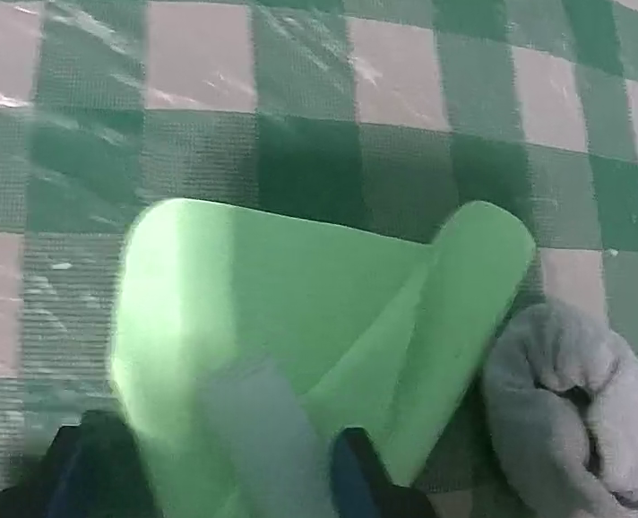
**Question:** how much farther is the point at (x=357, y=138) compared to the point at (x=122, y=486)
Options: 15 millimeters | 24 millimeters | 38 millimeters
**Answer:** 38 millimeters

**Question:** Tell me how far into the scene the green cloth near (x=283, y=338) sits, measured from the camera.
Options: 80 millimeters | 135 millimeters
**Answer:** 135 millimeters

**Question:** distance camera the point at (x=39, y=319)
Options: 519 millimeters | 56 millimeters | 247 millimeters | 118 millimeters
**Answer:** 118 millimeters

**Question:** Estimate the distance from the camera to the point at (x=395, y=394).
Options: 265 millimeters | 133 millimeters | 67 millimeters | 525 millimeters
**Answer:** 133 millimeters

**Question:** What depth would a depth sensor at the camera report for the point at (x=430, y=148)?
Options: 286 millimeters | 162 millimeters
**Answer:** 162 millimeters

